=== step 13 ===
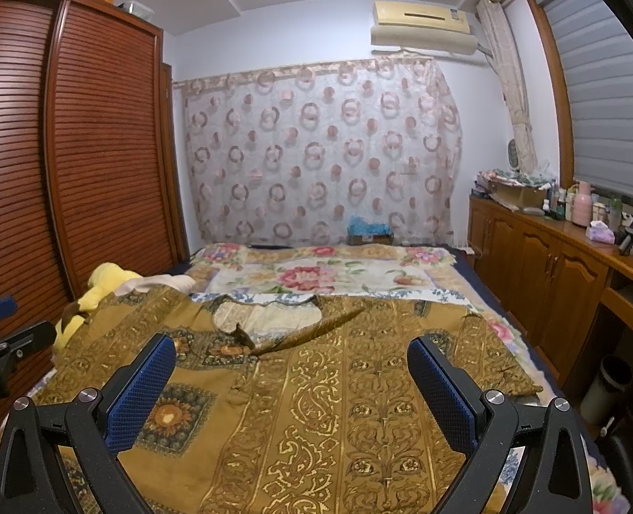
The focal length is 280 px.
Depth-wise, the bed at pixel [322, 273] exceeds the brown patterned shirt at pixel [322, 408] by 1.0 metres.
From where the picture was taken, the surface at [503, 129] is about 1.8 metres away.
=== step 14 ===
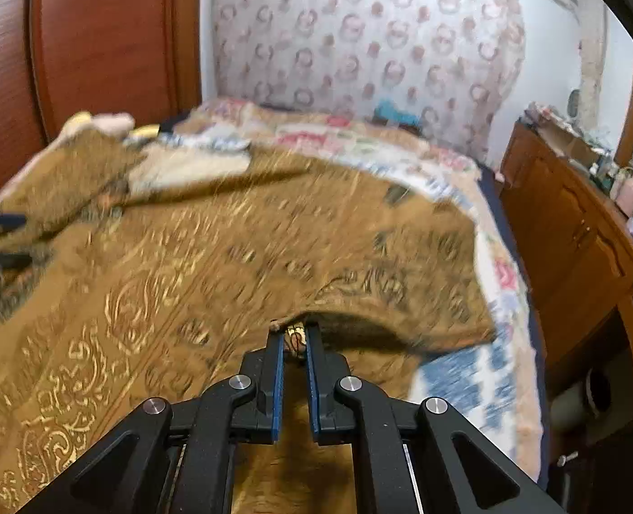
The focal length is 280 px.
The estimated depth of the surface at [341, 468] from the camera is 0.1 metres.
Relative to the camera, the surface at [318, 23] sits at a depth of 1.4 metres.
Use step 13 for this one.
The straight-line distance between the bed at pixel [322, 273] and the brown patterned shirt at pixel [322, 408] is 1.0 metres.
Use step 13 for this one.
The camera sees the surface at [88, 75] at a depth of 0.6 metres.
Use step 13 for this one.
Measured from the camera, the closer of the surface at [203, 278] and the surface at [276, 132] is the surface at [203, 278].
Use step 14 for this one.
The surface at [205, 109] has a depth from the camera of 1.2 metres.
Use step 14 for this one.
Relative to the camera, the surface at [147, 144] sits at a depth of 0.3 metres.
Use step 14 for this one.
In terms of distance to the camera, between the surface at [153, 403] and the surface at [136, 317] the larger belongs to the surface at [136, 317].
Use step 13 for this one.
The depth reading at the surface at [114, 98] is 0.8 metres.
